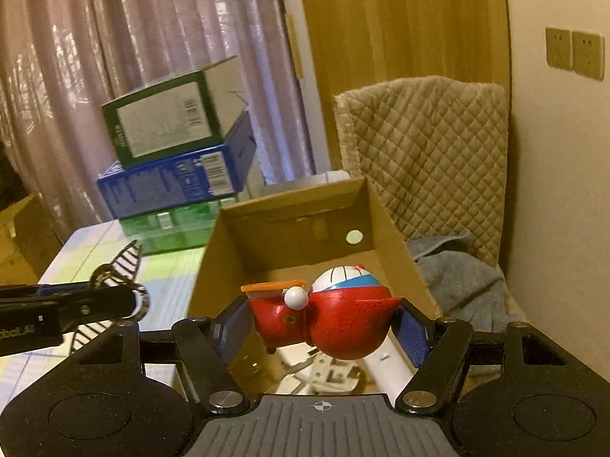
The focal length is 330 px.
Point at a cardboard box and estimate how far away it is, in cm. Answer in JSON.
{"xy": [292, 235], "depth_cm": 48.4}
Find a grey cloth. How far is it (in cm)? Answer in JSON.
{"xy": [468, 290], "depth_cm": 66.7}
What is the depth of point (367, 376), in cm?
33.9
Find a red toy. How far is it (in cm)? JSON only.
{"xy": [346, 315], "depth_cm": 12.1}
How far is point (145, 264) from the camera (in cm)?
59.6
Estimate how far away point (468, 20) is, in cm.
61.2
